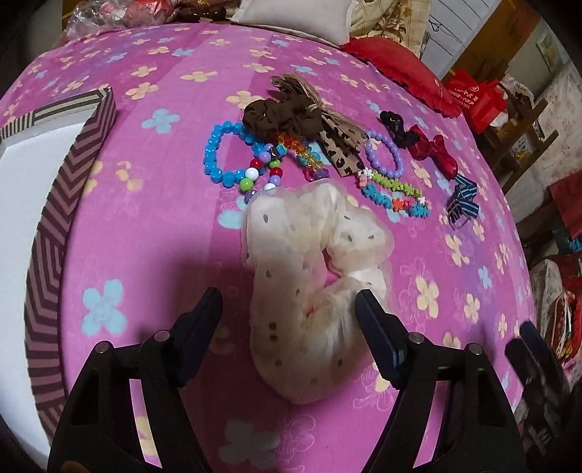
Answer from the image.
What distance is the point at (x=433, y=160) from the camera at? It's roughly 11.1 inches from the lens.
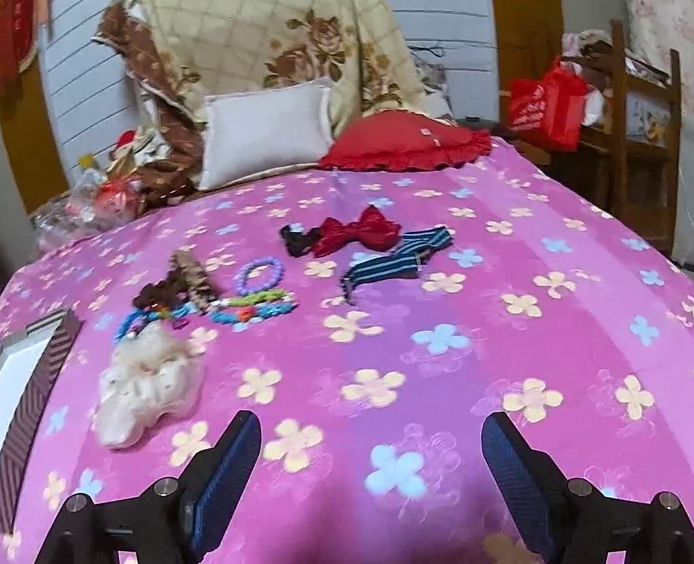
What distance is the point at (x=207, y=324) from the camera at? It's roughly 13.2 inches from the lens.
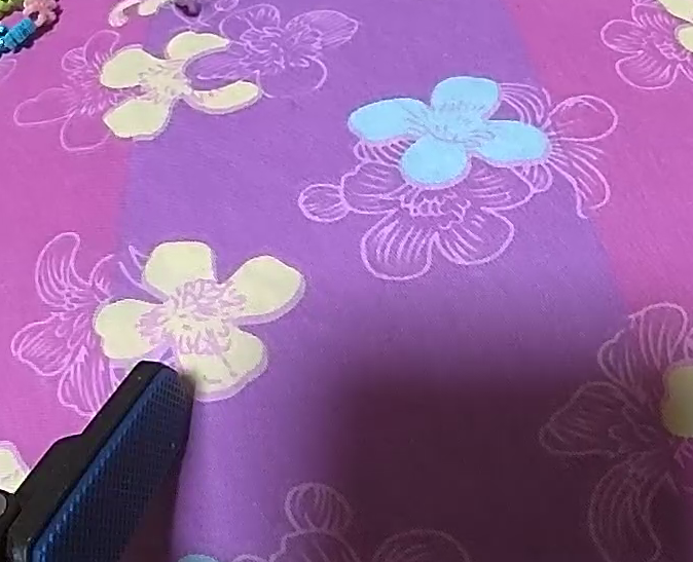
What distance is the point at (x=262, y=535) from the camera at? It's roughly 4.3 inches from the lens.
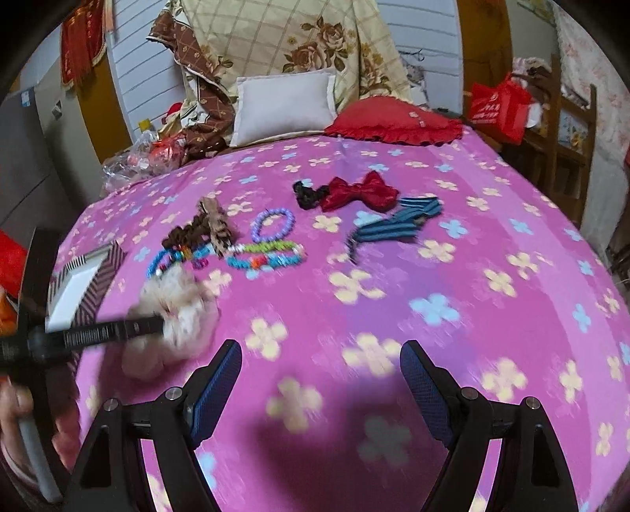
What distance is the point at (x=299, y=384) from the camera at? It's roughly 6.8 inches from the lens.
